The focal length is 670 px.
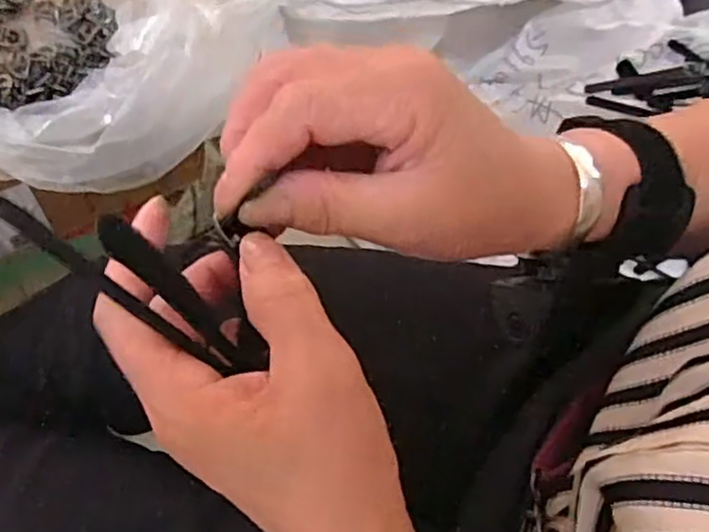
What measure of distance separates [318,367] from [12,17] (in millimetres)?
427

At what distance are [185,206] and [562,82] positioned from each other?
19.10 inches

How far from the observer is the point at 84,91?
0.417m

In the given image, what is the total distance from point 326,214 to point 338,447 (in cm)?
8.0

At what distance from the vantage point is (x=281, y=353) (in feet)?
0.686

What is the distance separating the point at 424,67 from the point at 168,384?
0.130 m

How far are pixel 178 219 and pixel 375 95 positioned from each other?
577 mm

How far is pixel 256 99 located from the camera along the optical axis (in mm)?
237

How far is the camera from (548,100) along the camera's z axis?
844 mm

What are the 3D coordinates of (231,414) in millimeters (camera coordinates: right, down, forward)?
(-39, 46, 202)

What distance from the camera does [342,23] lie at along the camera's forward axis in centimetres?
80.6

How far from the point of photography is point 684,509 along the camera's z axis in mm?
184

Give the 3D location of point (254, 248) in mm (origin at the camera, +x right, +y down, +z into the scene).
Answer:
(-36, -5, 228)

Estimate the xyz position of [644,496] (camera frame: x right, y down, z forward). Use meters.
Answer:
(0.079, 0.065, 0.194)

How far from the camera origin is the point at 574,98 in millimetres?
826

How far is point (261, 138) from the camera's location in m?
0.221

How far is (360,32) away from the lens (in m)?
0.817
